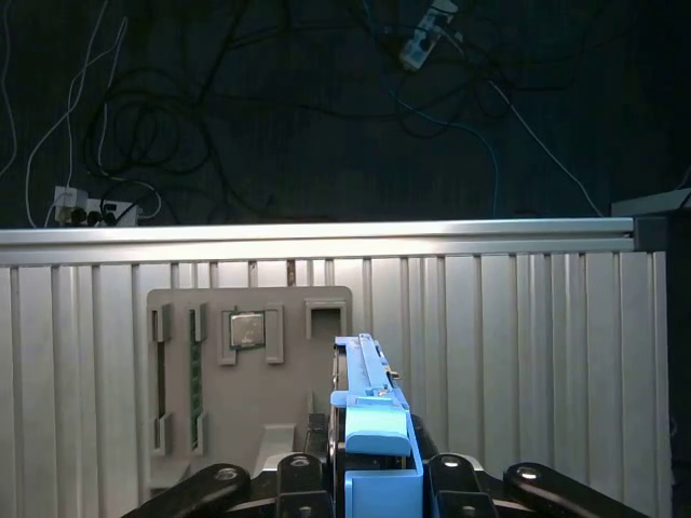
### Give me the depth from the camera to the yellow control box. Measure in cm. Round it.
not in the image

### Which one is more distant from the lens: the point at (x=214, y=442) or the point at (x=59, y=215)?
the point at (x=59, y=215)

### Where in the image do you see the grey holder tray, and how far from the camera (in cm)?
(x=216, y=409), 43 centimetres

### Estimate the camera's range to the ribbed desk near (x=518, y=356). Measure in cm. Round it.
46 centimetres

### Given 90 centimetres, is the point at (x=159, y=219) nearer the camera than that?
no

